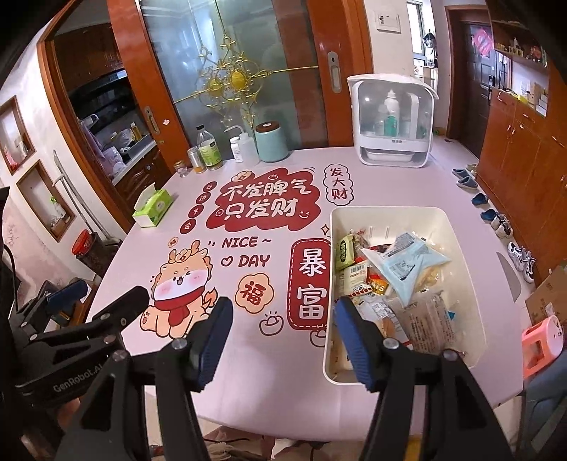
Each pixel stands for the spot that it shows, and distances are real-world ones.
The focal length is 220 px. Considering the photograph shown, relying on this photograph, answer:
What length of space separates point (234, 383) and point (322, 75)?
2.962 feet

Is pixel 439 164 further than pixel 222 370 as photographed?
Yes

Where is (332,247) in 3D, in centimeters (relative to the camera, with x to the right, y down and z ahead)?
(8.1, 0.6, 35.3)

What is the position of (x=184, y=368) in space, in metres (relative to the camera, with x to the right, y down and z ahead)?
(-0.038, 0.048, 0.067)

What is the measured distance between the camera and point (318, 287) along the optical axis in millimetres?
406

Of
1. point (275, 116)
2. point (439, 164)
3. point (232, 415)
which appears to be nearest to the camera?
point (232, 415)

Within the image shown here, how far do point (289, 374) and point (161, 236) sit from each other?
55.2 centimetres

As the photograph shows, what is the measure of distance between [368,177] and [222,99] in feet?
2.050

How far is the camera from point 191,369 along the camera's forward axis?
0.068 m

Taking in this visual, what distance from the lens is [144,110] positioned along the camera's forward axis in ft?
2.304

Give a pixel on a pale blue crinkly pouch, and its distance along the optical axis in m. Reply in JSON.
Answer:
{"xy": [407, 264], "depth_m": 0.315}

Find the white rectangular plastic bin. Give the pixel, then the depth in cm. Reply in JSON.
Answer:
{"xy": [428, 222], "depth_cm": 38.7}

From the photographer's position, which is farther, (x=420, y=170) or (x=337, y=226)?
(x=420, y=170)

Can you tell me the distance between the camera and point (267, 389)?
0.296 meters

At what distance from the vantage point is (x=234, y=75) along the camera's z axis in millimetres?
609

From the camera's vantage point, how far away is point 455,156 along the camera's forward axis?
6.134ft

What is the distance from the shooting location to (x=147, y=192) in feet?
2.086

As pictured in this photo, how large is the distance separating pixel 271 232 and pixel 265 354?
0.287m

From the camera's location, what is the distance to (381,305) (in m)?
0.296
